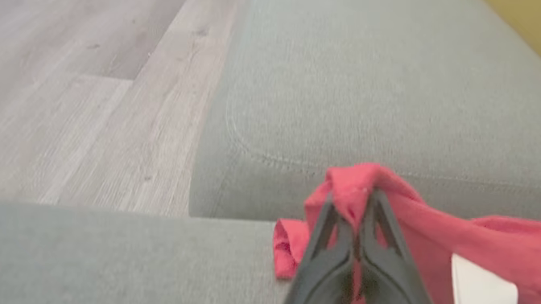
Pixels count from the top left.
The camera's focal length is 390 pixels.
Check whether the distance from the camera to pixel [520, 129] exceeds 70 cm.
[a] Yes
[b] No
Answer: b
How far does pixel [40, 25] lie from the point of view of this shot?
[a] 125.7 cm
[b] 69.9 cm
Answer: a
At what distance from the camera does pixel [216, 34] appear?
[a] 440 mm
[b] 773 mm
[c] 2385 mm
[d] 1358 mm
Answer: d
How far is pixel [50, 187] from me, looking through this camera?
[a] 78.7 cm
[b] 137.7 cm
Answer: a
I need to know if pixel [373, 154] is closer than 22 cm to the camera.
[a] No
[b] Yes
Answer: a
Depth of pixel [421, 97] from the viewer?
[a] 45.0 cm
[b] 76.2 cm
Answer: a
